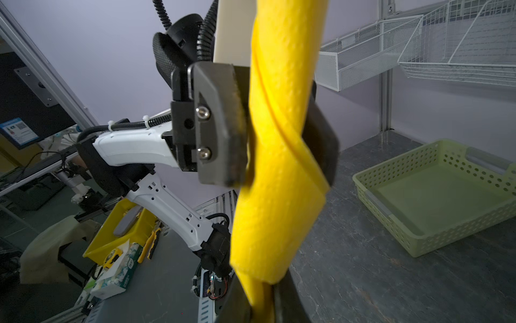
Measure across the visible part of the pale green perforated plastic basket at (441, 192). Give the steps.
Physical span: about 24.2 cm
Opposite edges: (422, 145), (461, 238)
Span in pixels = sqrt((461 - 422)^2 + (238 - 145)^2) = 101 px
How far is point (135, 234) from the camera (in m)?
0.67
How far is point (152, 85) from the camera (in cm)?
57.5
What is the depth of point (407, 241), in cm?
38.6
